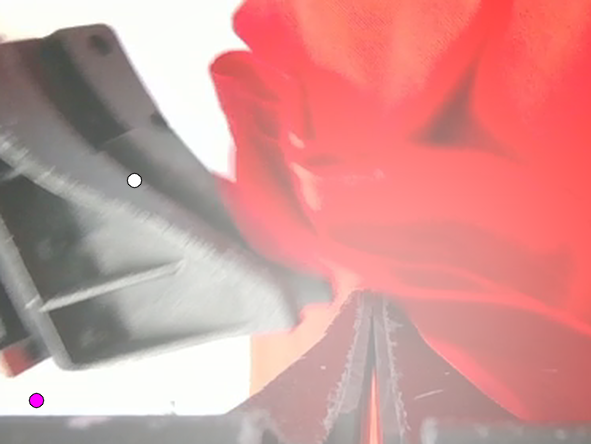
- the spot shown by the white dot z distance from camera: 7.9 inches
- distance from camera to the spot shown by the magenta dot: 26.9 inches
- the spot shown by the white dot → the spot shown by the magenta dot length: 22.4 inches
